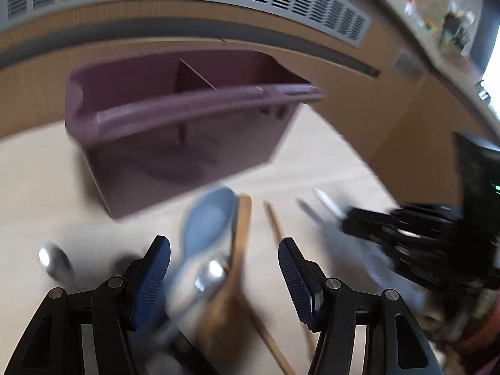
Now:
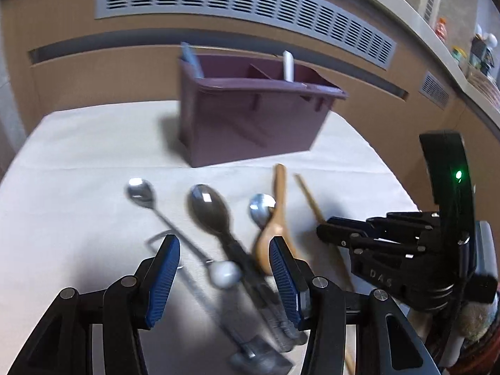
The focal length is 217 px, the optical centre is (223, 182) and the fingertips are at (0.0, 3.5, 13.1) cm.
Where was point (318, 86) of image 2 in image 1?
[279, 87]
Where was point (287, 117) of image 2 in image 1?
[235, 134]
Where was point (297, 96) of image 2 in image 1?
[249, 110]
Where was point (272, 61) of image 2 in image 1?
[213, 52]
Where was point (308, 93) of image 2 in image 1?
[265, 105]
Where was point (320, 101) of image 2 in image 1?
[281, 109]
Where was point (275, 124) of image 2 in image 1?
[219, 144]
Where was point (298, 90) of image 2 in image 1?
[249, 105]
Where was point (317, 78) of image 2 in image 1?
[277, 72]
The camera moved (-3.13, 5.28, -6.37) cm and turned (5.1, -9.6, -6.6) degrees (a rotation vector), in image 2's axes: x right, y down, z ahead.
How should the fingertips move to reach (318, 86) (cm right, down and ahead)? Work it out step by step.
In image 1: (279, 87)
Lens distortion: too large to triangulate
Depth by eye ≈ 19.7 cm
Right of the camera ≈ 10.0 cm
Down from the camera ≈ -10.0 cm
Offset = (right, down, depth) - fingertips = (10.0, -10.0, 19.7) - (0.0, 3.5, 13.1) = (10.0, -13.5, 6.6) cm
Is that point where the fingertips would close? no
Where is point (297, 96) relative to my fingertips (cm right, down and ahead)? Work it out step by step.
In image 1: (249, 110)
Lens distortion: too large to triangulate
Depth by eye ≈ 19.9 cm
Right of the camera ≈ 7.5 cm
Down from the camera ≈ -8.7 cm
Offset = (right, down, depth) - fingertips = (7.5, -8.7, 19.9) - (0.0, 3.5, 13.1) = (7.5, -12.2, 6.8) cm
Is that point where the fingertips would close? no
